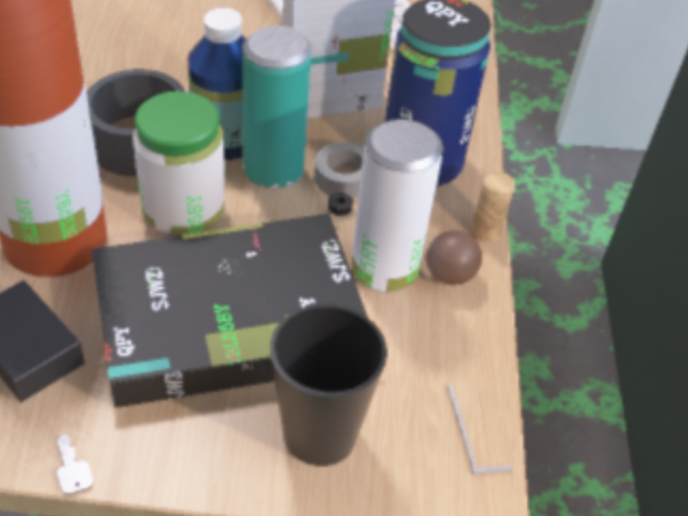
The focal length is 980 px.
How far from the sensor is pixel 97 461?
0.650 meters

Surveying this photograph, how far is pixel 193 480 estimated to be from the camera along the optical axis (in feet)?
2.121

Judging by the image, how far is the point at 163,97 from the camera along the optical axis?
76.0 centimetres

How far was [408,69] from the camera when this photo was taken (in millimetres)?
773

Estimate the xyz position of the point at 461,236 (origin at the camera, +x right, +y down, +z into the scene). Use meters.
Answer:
(0.088, -0.016, 0.761)

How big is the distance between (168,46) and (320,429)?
0.508 meters

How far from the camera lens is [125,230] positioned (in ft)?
2.621

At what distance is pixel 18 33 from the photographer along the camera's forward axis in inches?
23.41

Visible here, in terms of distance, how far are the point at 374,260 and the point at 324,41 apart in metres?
0.220

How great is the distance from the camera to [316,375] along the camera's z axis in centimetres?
67.1

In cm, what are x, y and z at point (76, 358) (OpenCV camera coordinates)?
(-19.4, 7.3, 69.1)

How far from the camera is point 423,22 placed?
2.509 feet

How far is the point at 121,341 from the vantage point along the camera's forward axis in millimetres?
682

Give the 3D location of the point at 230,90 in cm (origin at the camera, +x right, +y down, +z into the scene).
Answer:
(-9.4, -13.9, 80.9)

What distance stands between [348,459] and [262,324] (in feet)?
0.374

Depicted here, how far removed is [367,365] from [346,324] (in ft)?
0.099
